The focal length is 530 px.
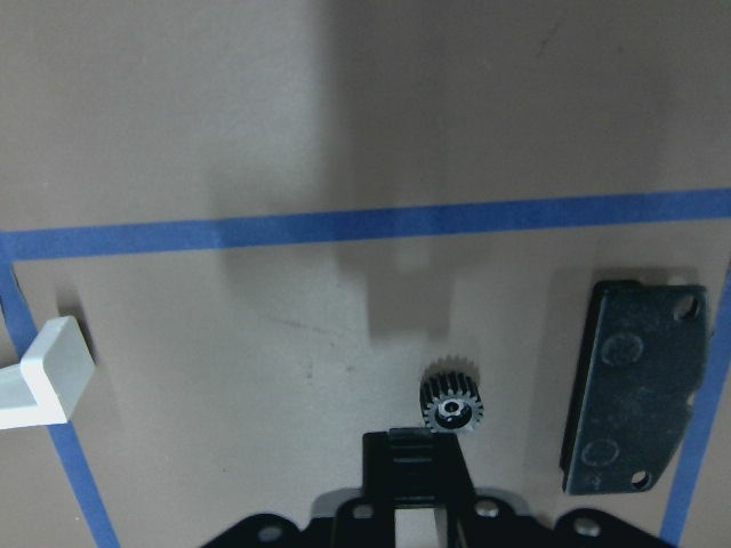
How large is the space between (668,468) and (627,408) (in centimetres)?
5.1

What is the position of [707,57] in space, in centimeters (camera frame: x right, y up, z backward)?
(9.5, 6.1, -14.8)

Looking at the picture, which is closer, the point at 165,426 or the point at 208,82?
the point at 208,82

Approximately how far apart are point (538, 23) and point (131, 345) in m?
0.163

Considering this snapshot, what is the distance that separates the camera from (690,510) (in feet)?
0.740

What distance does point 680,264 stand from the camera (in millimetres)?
175

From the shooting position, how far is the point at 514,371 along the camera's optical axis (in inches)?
7.55

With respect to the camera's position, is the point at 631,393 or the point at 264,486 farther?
the point at 264,486

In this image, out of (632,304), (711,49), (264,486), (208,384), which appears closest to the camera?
(711,49)

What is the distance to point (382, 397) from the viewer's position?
0.196m

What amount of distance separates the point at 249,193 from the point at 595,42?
107 mm

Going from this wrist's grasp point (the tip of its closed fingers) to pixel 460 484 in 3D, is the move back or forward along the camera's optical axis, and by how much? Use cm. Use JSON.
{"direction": "back", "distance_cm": 3.4}

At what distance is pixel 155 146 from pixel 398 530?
0.584ft

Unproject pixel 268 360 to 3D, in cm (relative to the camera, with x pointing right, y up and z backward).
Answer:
(-3.5, -3.0, -18.7)

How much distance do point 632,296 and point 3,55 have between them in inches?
7.76

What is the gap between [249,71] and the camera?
0.147 metres

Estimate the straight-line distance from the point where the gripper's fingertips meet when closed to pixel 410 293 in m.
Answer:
0.054

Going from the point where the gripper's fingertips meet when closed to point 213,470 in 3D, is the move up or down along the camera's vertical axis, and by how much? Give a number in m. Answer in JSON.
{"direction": "down", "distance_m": 0.019}

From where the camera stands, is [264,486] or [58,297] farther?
[264,486]

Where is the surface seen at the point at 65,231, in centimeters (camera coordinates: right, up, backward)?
(-9.4, 1.4, -16.5)

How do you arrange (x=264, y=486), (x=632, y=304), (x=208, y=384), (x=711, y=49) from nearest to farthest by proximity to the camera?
1. (x=711, y=49)
2. (x=632, y=304)
3. (x=208, y=384)
4. (x=264, y=486)

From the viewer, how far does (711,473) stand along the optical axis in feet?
0.710

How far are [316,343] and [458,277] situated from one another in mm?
54

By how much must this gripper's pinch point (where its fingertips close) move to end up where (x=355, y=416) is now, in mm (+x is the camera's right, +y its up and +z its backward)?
(-17, 5, -39)

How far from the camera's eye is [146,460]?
20.6cm

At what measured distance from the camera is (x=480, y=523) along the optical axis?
109 mm

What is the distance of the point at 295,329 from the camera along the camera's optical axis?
0.182 meters
